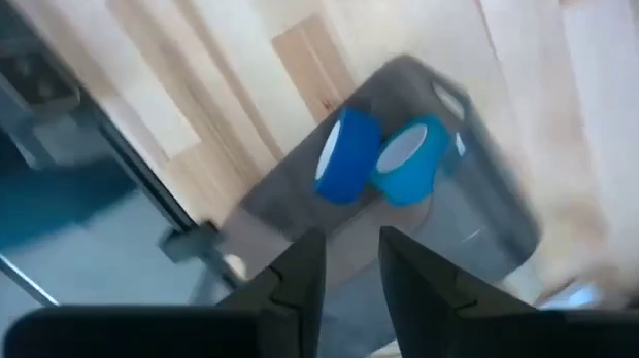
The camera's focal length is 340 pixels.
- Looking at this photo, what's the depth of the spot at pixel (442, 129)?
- Roughly 21.1 cm.
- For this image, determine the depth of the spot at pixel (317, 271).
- Somewhere near 8.0 cm.
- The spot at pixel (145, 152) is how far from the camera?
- The depth is 27.7 cm.
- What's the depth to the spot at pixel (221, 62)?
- Estimated at 24.2 cm.
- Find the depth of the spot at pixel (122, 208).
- I'd say 30.2 cm.
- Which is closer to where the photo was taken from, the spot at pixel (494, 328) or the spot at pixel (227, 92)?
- Closer: the spot at pixel (494, 328)
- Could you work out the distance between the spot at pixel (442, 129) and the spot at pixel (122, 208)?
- The distance is about 27.7 cm.
